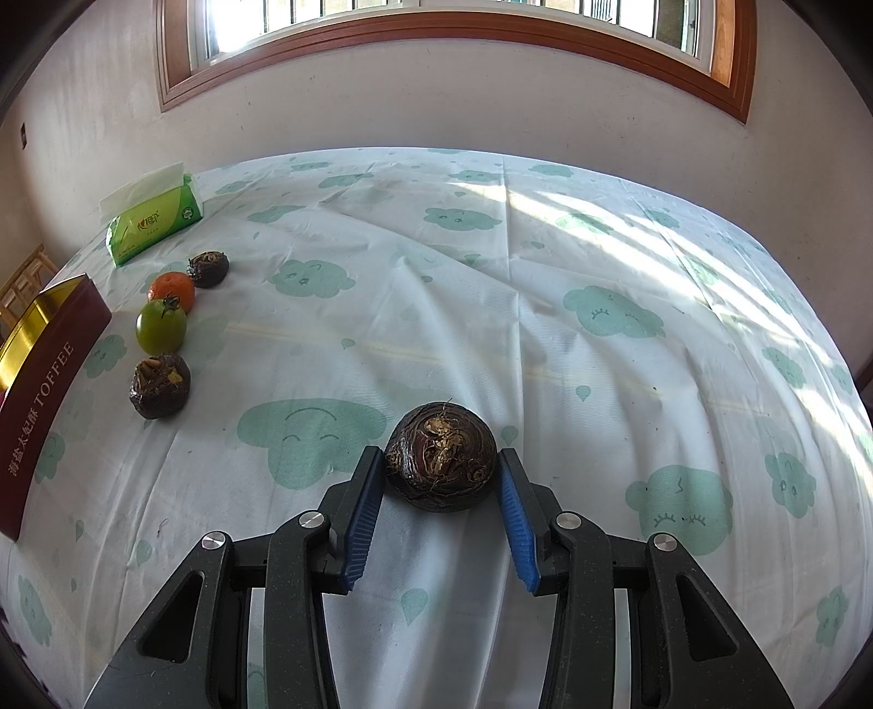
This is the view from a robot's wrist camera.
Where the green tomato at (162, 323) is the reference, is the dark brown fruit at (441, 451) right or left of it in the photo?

right

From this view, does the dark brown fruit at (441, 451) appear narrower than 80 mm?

yes

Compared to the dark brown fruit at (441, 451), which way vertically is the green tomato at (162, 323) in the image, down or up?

up

